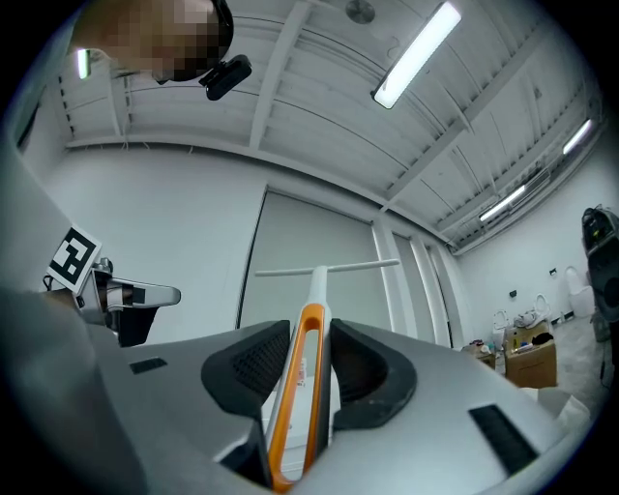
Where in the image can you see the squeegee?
[308,334]

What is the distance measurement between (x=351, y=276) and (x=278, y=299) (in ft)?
2.546

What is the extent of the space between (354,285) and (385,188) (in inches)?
57.92

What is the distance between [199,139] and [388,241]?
8.008ft

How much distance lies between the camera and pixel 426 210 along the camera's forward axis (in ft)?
7.183

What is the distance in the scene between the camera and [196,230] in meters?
0.863

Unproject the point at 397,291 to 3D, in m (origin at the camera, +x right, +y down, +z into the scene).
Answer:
(0.965, 0.490, 1.441)

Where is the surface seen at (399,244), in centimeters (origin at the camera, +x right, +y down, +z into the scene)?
(145.4, -5.0, 214.2)

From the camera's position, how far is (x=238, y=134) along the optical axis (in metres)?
1.213

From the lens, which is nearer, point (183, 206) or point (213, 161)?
point (183, 206)

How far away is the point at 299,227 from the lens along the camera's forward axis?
4.771 ft

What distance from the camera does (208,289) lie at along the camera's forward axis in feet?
2.428

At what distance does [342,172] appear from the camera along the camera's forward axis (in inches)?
67.31

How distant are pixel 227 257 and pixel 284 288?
1.569ft

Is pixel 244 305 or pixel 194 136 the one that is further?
pixel 194 136

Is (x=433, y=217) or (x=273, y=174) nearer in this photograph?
(x=273, y=174)

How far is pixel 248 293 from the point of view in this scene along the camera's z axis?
3.171 feet

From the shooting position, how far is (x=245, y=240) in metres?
0.988
